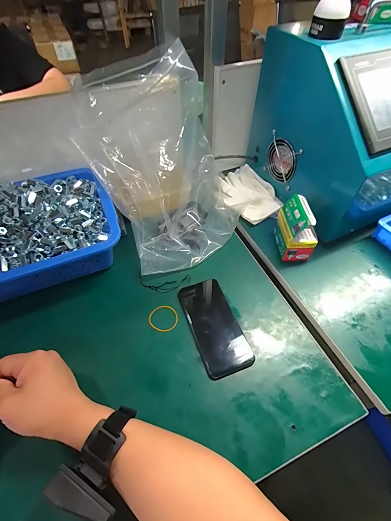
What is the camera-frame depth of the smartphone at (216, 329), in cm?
41.1
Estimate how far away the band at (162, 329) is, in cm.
42.1
